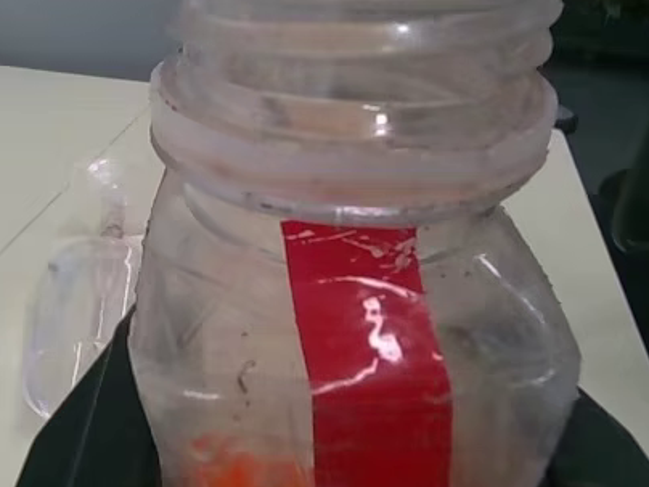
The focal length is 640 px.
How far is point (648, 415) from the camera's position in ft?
1.09

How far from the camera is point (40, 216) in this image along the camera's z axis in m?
0.43

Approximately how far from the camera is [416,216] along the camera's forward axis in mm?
64

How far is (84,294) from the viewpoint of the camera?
0.36 meters

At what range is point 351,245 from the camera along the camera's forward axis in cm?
6.2

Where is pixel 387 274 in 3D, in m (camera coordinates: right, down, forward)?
(0.006, 0.003, 0.062)

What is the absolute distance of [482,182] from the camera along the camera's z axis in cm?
6.4

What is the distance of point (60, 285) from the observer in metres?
0.37

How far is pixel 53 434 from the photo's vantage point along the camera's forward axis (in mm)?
63

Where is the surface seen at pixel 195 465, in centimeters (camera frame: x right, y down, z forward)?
(-1.2, 2.1, 6.0)

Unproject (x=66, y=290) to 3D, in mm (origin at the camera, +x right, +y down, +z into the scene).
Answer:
(-153, 28, 365)

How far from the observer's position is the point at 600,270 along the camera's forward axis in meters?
0.44
